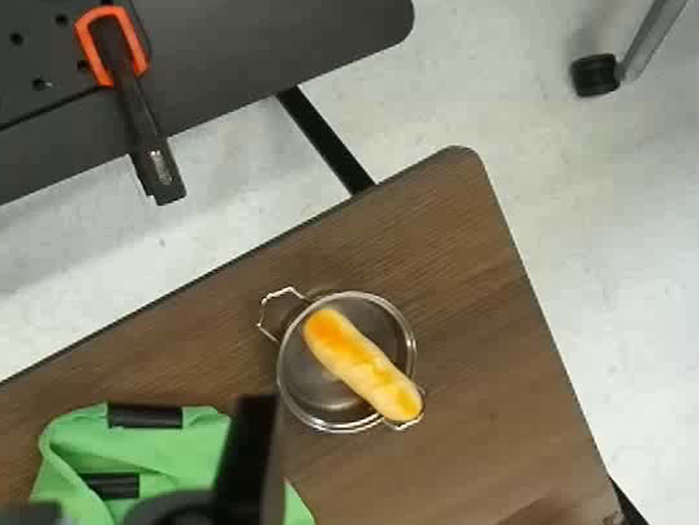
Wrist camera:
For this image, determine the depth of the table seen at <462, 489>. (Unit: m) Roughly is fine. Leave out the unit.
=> 0.71
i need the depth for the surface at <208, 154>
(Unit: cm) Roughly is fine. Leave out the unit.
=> 132
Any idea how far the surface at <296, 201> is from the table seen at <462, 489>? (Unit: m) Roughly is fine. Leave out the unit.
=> 0.71
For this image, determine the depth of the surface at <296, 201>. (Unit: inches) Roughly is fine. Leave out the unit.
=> 53
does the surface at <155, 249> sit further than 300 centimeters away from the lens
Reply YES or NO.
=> NO
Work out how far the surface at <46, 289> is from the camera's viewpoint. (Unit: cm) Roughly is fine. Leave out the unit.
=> 129
